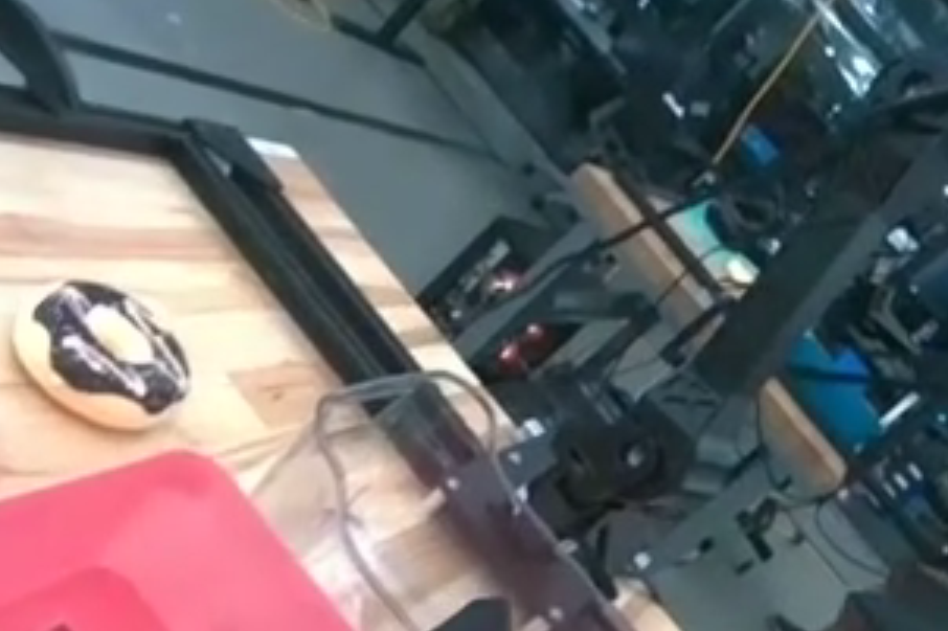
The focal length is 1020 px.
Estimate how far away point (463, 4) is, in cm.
494.5
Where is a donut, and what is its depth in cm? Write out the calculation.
Location: (105, 365)
Endpoints: (40, 295), (162, 417)
Span in pixels = sqrt((162 - 40)**2 + (417 - 295)**2) = 173 px
True span ~ 7.8 cm
Distance from the camera = focal length * true span / span in pixels = 1020 * 7.8 / 173 = 46.0 cm
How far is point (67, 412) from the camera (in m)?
0.48
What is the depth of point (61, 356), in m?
0.47
